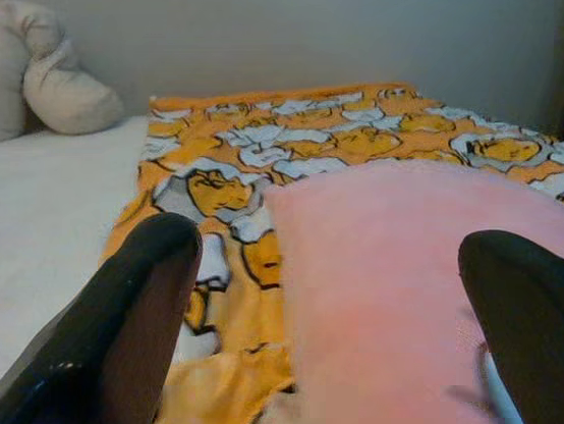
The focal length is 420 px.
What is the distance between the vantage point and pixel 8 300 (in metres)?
0.457

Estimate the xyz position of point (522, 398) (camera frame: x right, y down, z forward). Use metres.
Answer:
(0.047, 0.036, 0.079)

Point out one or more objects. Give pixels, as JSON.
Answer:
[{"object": "pillow", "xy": [396, 298]}]

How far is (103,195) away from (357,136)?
50.7 centimetres

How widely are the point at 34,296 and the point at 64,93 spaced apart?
2.251ft

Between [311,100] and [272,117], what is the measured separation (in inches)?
8.00

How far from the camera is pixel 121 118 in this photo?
1094 millimetres

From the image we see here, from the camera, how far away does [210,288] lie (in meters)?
0.393

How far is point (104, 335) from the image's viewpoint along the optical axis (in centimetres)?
6.1

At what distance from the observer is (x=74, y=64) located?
1.047 m

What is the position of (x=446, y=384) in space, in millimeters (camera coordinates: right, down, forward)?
(56, 59, 140)

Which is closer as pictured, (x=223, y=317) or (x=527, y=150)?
(x=223, y=317)

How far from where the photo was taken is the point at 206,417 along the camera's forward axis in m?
0.257

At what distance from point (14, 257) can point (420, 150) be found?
66.7 centimetres

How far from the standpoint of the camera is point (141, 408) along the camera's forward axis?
73 millimetres

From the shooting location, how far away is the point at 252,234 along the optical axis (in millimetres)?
503

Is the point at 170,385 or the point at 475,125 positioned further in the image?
the point at 475,125

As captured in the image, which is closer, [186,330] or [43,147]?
[186,330]
